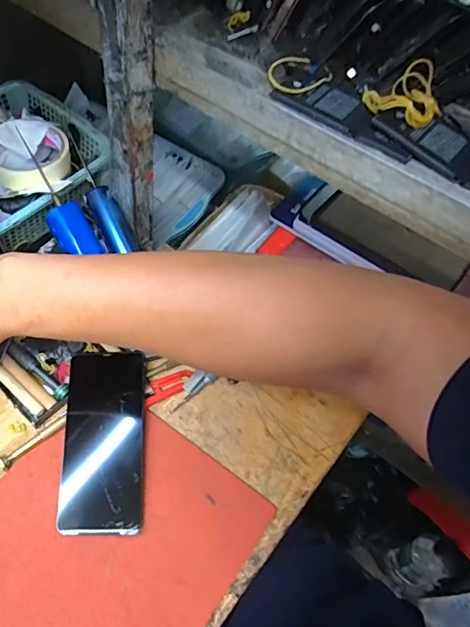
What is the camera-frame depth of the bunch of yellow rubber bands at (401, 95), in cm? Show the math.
Opposite edges: (363, 104), (433, 65)
Physical span across the view ≈ 5.2 cm
Span in pixels = √((433 - 363)² + (104 - 65)²) = 80 px
Focal length ≈ 480 px
Distance = focal length × physical span / span in pixels = 480 × 5.2 / 80 = 31.2 cm
